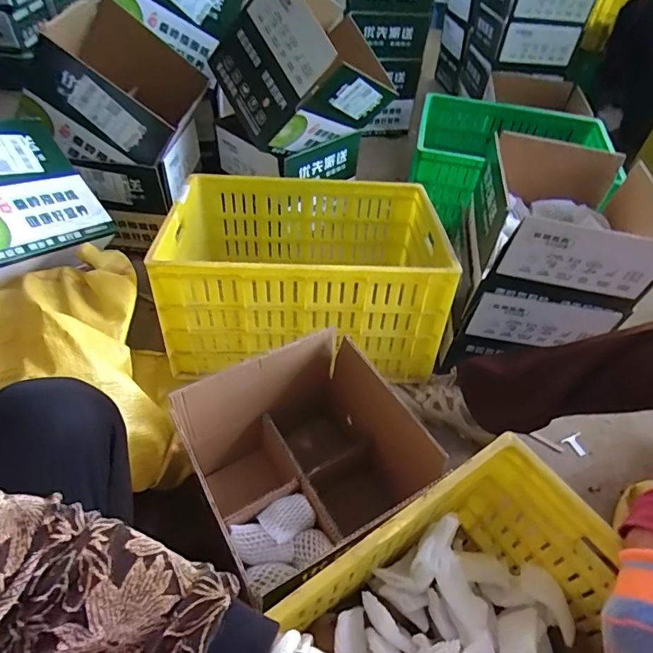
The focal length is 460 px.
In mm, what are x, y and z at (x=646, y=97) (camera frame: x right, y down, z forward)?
(1076, -768, 1532)

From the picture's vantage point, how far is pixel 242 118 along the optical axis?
1.003m

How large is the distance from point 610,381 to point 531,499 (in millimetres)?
207

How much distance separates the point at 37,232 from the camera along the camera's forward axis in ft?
2.543

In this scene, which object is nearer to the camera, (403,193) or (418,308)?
(418,308)

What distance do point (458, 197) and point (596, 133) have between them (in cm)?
48.2

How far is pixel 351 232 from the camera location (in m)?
1.031

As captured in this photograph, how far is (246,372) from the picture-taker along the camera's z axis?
63.1 cm

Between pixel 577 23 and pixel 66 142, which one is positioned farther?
pixel 577 23

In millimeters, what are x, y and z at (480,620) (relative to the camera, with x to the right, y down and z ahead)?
(178, 340, 529)

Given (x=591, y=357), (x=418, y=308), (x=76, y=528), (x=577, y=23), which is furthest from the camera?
(x=577, y=23)

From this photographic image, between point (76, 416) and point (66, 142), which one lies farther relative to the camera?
point (66, 142)

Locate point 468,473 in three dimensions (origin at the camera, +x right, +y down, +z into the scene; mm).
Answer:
(170, 177, 547)

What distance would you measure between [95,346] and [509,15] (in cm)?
153.6

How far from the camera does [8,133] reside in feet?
2.582

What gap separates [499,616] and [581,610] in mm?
101

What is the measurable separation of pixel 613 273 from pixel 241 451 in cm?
66.5

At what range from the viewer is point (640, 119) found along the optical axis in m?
1.579

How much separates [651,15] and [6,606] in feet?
6.822

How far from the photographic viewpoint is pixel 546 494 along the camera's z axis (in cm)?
55.6

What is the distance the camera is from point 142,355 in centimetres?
90.9

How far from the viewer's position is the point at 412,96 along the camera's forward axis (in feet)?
5.519

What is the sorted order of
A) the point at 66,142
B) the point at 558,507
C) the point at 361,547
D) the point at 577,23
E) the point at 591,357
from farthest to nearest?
1. the point at 577,23
2. the point at 66,142
3. the point at 591,357
4. the point at 558,507
5. the point at 361,547
